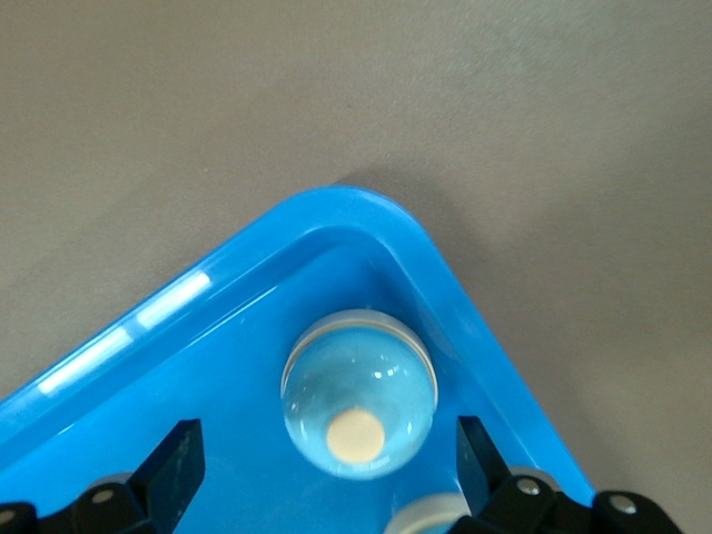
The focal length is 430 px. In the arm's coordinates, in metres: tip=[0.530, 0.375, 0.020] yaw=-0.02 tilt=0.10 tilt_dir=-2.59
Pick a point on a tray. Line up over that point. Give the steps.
Tray: pixel (201, 350)
Going straight down, the gripper lands at: (330, 425)
Offset right in the image ~ -0.059 m
Offset up in the image ~ 0.021 m
Image right, in the arm's axes = (cos(yaw), sin(yaw)) = (cos(-0.02), sin(-0.02)) = (1.000, -0.020)
Image up, in the arm's axes = (-sin(yaw), cos(yaw)) = (0.020, 1.000)
Move = offset right * image right + offset up * image up = -0.059 * (1.000, -0.020) + 0.021 * (0.020, 1.000) = (-0.059, 0.022) m
Target = tip + move = (0.530, 0.375) + (-0.059, 0.022) = (0.471, 0.397) m
Distance to move = sqrt((-0.059)**2 + 0.022**2) = 0.063 m
Lined up to begin with (within 0.02 m)? 0.063 >= 0.02, so no
